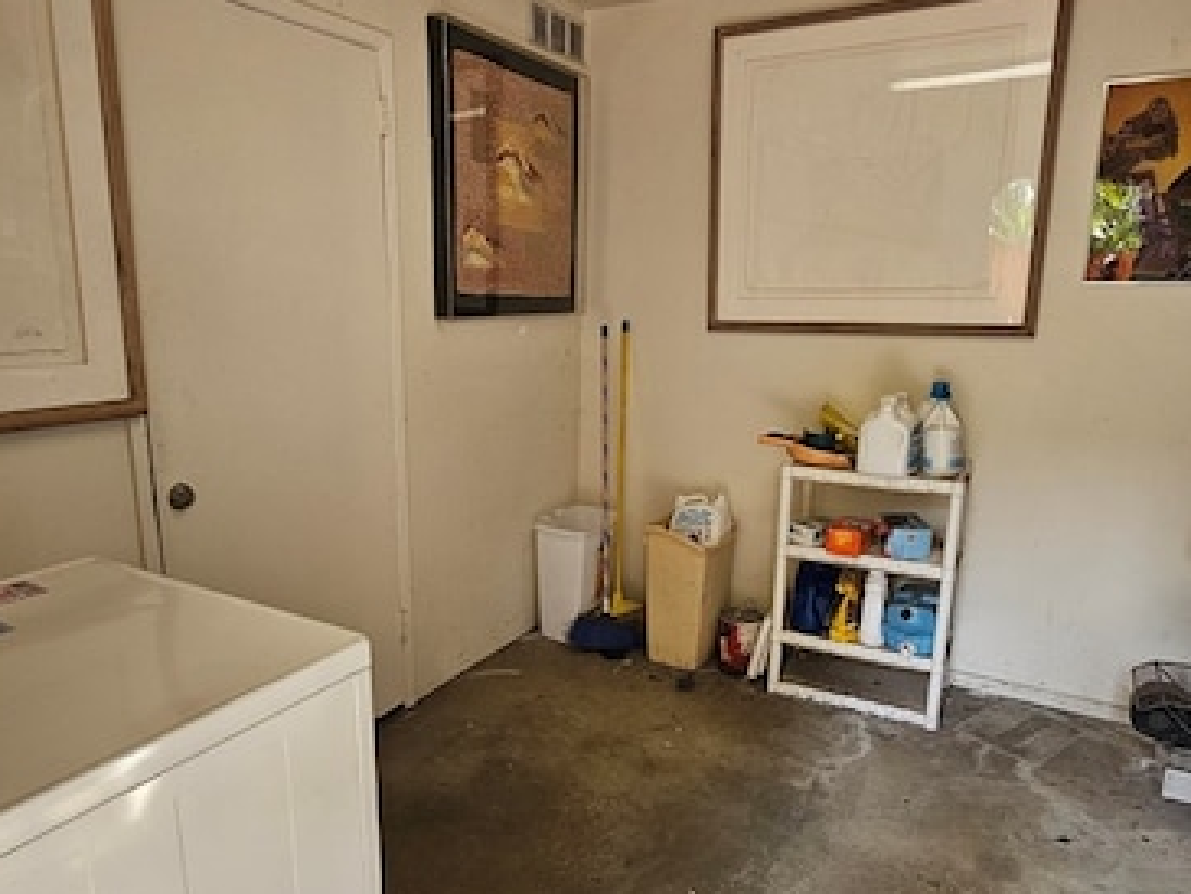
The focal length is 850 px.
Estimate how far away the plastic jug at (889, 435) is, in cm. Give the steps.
Edges: (892, 393), (884, 477)
Physical size ≈ 27.8 cm
Apparent size = √((892 − 884)² + (477 − 393)²) = 84 px
Depth = focal length × physical size / apparent size = 850 × 27.8 / 84 = 281.3 cm
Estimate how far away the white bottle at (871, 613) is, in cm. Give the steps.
Edges: (877, 570), (869, 647)
Physical size ≈ 26.9 cm
Apparent size = √((877 − 869)² + (647 − 570)²) = 77 px
Depth = focal length × physical size / apparent size = 850 × 26.9 / 77 = 296.9 cm
